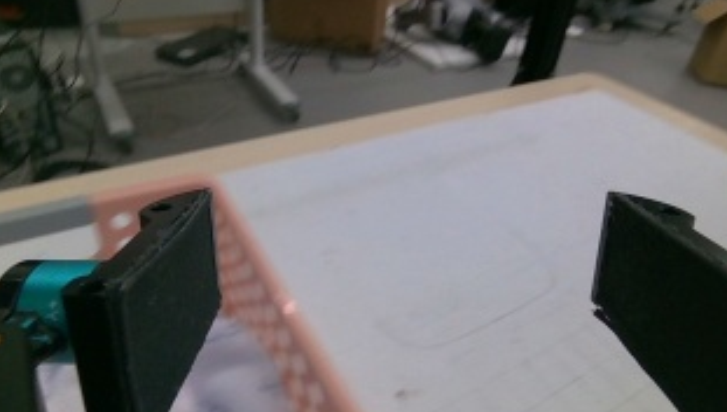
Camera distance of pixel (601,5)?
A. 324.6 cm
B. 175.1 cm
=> A
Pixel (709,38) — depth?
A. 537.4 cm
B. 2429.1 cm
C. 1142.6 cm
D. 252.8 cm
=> D
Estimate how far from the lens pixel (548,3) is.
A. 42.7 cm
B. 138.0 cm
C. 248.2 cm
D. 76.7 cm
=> B
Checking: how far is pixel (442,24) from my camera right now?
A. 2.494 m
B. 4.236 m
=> A
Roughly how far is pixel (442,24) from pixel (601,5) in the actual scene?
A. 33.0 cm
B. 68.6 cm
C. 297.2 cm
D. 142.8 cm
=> D
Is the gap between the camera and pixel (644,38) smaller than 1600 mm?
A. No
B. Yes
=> A
